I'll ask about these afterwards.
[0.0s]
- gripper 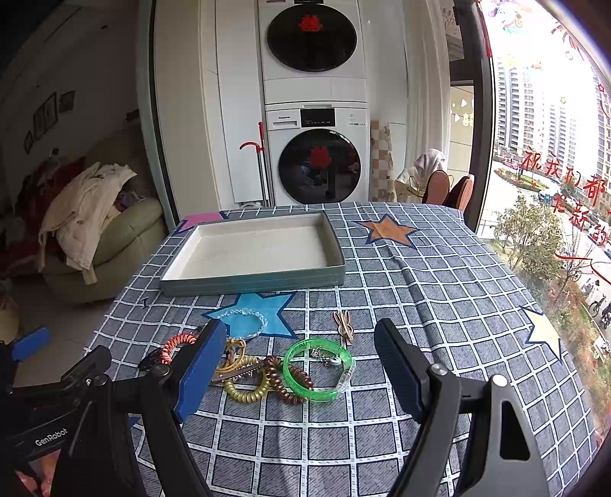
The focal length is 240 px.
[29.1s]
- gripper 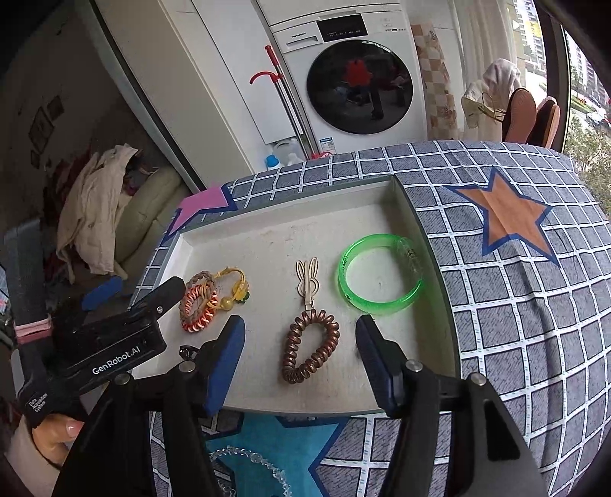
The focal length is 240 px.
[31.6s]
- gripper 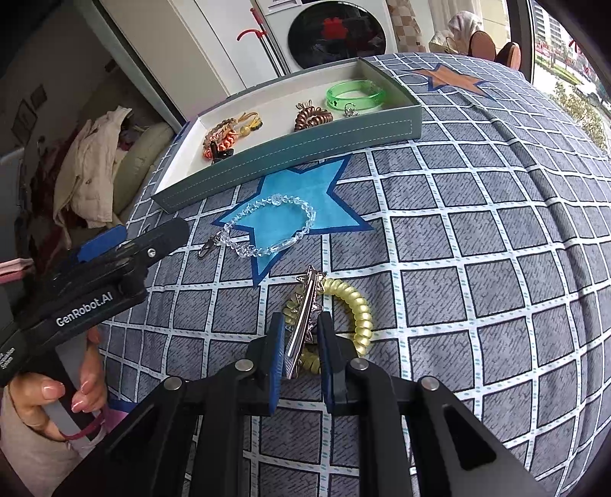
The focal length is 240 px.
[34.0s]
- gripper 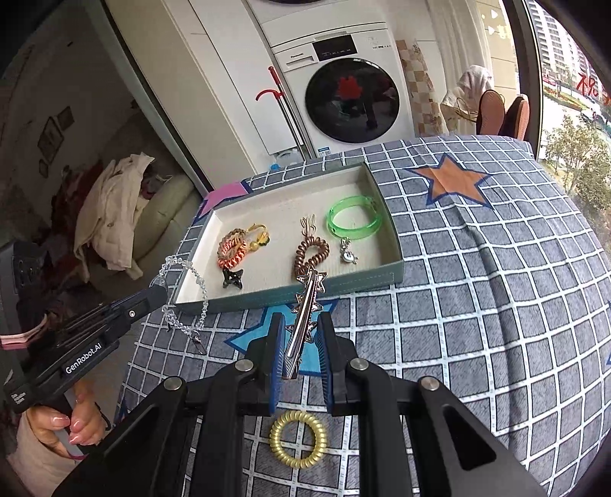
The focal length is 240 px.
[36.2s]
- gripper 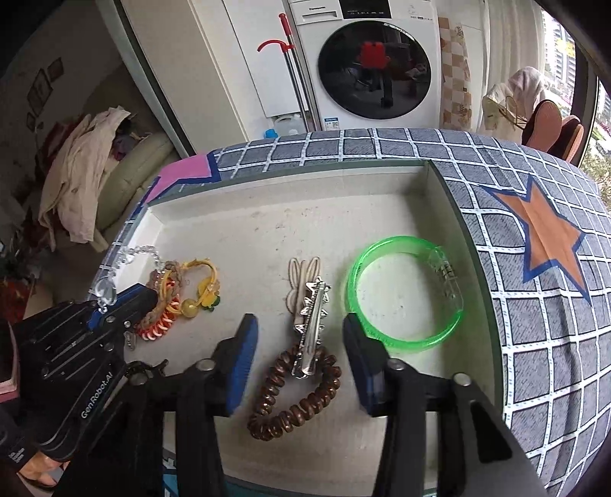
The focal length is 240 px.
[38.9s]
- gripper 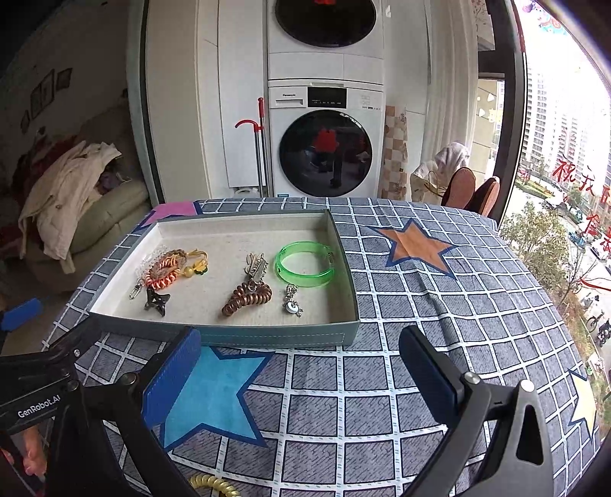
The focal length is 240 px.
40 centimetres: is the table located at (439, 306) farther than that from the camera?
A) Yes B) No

B

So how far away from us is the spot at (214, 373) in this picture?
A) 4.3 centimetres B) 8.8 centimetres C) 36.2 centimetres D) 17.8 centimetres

D

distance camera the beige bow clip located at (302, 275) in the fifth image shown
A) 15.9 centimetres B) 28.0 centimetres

A

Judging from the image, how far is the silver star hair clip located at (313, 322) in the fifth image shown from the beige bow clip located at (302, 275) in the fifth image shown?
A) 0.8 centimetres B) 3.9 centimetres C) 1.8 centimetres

B

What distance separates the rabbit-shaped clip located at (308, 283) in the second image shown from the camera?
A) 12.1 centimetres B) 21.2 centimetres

B

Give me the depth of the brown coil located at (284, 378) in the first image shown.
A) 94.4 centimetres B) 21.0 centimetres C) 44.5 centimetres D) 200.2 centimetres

B

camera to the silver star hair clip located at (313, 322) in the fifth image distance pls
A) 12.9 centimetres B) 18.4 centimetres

A

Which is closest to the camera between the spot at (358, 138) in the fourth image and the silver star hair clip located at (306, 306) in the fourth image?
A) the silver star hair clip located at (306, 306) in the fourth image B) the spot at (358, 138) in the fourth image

A

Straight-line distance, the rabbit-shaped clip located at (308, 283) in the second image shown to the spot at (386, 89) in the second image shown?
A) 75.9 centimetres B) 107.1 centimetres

B

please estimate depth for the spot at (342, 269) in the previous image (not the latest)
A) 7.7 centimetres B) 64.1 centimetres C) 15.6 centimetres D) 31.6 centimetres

C

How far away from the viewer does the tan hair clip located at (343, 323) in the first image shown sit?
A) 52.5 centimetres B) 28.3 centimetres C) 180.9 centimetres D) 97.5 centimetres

B

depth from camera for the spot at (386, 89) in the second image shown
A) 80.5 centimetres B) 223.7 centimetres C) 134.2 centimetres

A

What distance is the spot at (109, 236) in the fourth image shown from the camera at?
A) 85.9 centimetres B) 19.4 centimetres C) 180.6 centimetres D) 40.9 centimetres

A

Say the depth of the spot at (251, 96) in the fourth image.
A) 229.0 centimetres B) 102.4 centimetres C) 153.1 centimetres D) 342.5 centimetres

B

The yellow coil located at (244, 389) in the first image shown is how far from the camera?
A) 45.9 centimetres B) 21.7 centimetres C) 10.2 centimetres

B

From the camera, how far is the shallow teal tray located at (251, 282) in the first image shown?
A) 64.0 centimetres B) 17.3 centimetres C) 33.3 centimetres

C

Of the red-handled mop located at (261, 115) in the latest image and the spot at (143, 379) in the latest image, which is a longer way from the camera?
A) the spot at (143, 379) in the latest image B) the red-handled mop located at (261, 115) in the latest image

B

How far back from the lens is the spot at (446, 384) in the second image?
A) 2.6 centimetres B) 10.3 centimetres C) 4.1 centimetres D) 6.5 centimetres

D

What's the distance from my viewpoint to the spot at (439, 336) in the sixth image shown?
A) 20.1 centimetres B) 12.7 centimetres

A

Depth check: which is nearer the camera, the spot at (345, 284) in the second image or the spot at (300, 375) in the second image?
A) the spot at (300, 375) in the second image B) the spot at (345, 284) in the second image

A

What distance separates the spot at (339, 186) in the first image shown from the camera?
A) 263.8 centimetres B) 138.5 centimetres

B

